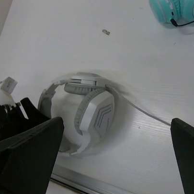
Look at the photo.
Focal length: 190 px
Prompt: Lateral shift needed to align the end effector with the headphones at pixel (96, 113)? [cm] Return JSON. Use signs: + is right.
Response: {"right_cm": -5.0}

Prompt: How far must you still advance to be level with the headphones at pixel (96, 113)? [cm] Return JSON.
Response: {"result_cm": 13.6}

